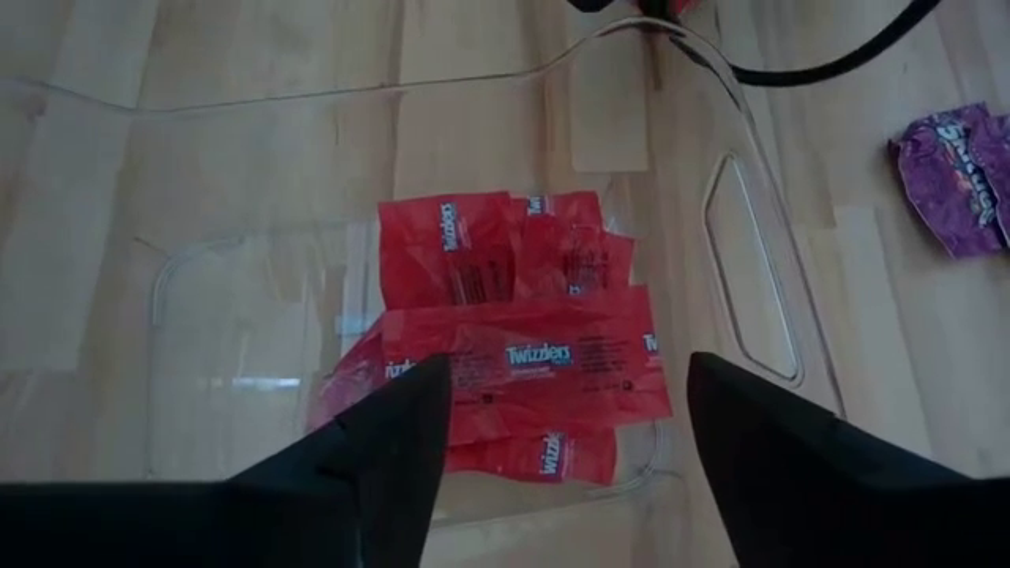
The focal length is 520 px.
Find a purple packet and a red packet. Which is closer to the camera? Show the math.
Purple packet: at (949, 190), depth ≈ 26.6 cm
Red packet: at (447, 231), depth ≈ 23.3 cm
Depths: 23.3 < 26.6
Closer: red packet
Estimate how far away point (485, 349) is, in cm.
20.7
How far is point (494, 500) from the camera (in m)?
0.222
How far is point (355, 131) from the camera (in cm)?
27.0
